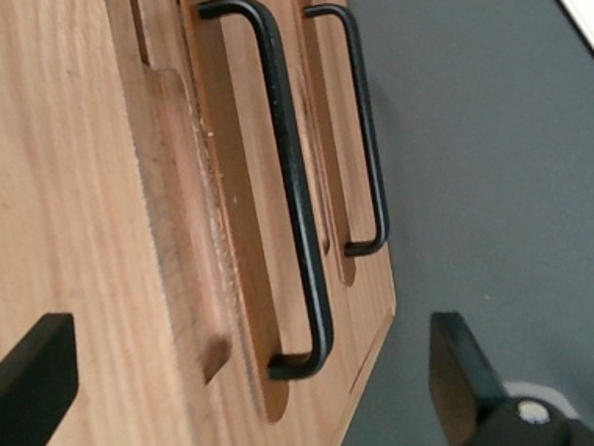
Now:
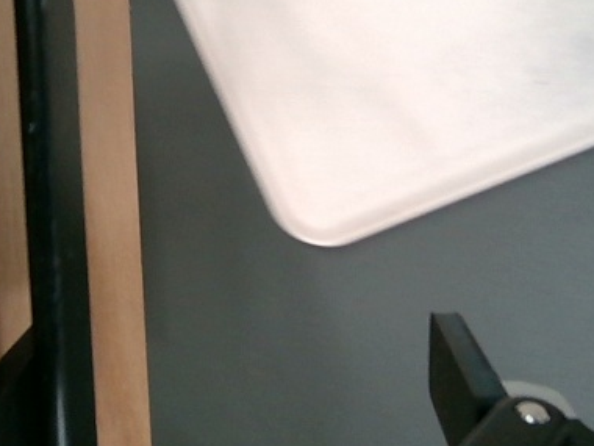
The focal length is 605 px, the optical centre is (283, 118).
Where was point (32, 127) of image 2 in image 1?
moved
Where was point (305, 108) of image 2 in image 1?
out of view
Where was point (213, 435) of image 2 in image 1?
out of view
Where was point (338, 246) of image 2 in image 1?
out of view
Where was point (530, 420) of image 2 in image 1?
on the gripper
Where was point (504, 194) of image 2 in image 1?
out of view
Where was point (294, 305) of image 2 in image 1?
out of view
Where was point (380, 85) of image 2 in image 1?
out of view
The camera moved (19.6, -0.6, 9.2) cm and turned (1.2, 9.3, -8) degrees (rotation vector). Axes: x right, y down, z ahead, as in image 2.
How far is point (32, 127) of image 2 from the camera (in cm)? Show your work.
Same point in image 1: it moved, so can't triangulate
Estimated depth ≈ 11.7 cm
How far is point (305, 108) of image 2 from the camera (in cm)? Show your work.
Same point in image 1: out of view, so can't triangulate
Estimated depth ≈ 38.7 cm
